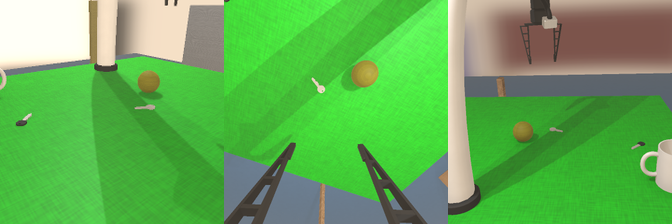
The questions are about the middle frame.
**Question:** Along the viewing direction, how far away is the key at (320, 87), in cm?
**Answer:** It's about 32.3 cm away.

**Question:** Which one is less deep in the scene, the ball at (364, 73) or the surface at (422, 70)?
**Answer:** The ball at (364, 73) sits closer.

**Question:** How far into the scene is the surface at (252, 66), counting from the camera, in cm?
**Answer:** About 28.9 cm from the camera.

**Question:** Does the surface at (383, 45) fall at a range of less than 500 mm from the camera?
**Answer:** yes

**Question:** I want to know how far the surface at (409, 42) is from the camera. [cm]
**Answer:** The camera is 30.5 cm from the surface at (409, 42).

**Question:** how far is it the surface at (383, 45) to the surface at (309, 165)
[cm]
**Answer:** About 44.7 cm apart.

